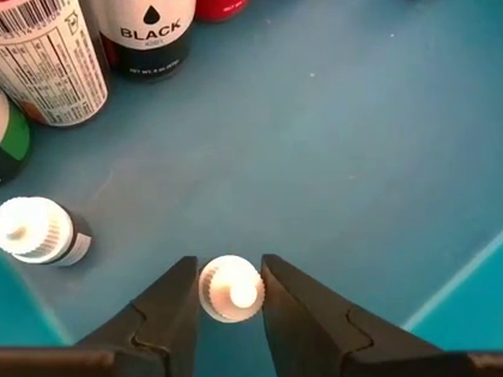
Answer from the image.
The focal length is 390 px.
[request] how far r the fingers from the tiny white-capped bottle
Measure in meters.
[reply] 0.02 m
